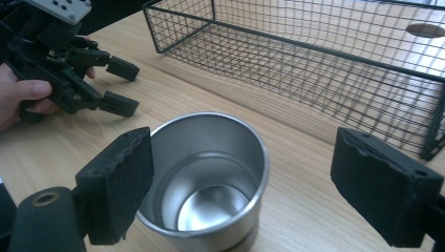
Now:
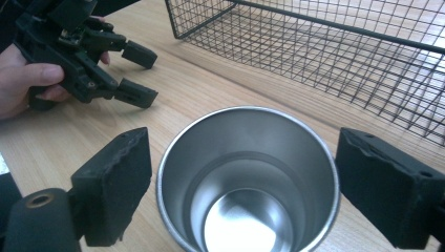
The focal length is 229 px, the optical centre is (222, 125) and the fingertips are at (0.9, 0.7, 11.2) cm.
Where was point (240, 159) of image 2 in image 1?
[206, 158]
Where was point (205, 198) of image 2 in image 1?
[175, 193]
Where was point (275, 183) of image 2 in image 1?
[235, 177]
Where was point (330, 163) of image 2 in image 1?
[263, 155]
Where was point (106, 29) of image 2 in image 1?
[91, 47]
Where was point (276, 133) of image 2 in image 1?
[230, 134]
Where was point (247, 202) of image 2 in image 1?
[216, 197]
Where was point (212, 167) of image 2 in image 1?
[181, 166]
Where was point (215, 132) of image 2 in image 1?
[180, 135]
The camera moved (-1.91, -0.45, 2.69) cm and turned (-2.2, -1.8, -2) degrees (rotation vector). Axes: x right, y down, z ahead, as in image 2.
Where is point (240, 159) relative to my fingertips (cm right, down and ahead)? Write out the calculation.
Same point in image 1: (206, 158)
Lens distortion: small
Corrected for the turn = (206, 158) rotated by (2.2, 1.8, 2) degrees = (212, 149)
Parallax in x = 212 - 240 = -28 px
Pixels from centre = 212 - 222 = -10 px
Depth = (focal length * move right - pixels from centre * move ahead) / parallax = (229 * (-1.91) - (-10) * 2.69) / (-28) = (-437.39 - (-26.9)) / (-28) = -410.49 / (-28) = 14.7 cm
Right of the camera = (x - centre x) * depth / focal length = (240 - 222) * 14.7 / 229 = 1.2 cm
Down from the camera = (y - centre y) * depth / focal length = (159 - 125) * 14.7 / 229 = 2.2 cm
From the fingertips = (right, down, depth) - fingertips = (1.2, 2.2, 14.7) - (0.9, 0.7, 11.2) = (0.3, 1.5, 3.5) cm
If I closed now, would that point be between the fingertips? no
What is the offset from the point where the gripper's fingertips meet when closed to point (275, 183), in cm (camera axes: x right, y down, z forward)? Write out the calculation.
Same point in image 1: (235, 177)
Lens distortion: small
Corrected for the turn = (235, 177) rotated by (2.2, 1.8, 2) degrees = (240, 168)
Parallax in x = 240 - 275 = -35 px
Pixels from centre = 240 - 222 = 18 px
Depth = (focal length * move right - pixels from centre * move ahead) / parallax = (229 * (-1.91) - 18 * 2.69) / (-35) = (-437.39 - 48.42) / (-35) = -485.81 / (-35) = 13.9 cm
Right of the camera = (x - centre x) * depth / focal length = (275 - 222) * 13.9 / 229 = 3.2 cm
Down from the camera = (y - centre y) * depth / focal length = (183 - 125) * 13.9 / 229 = 3.5 cm
From the fingertips = (right, down, depth) - fingertips = (3.2, 3.5, 13.9) - (0.9, 0.7, 11.2) = (2.3, 2.8, 2.7) cm
If I closed now, would that point be between the fingertips? no
